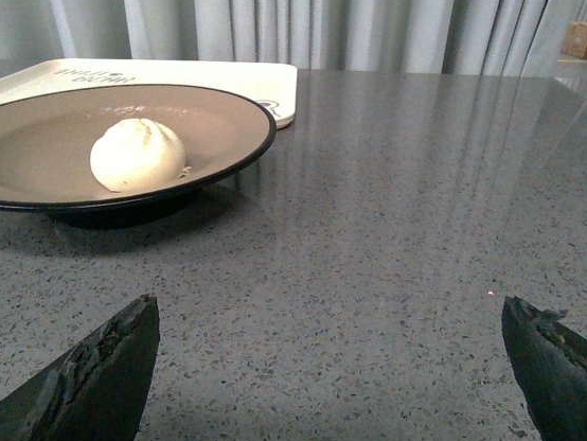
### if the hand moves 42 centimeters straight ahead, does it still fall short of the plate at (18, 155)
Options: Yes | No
No

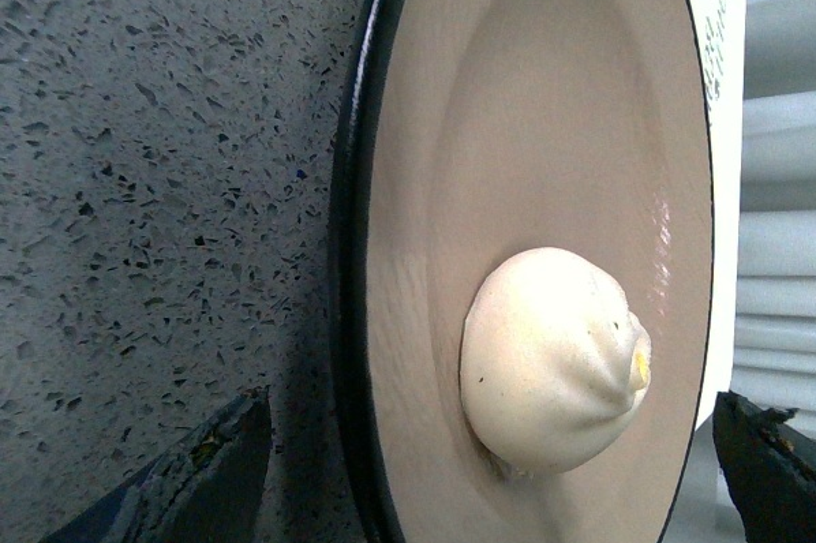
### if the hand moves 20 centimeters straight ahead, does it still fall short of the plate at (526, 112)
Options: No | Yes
No

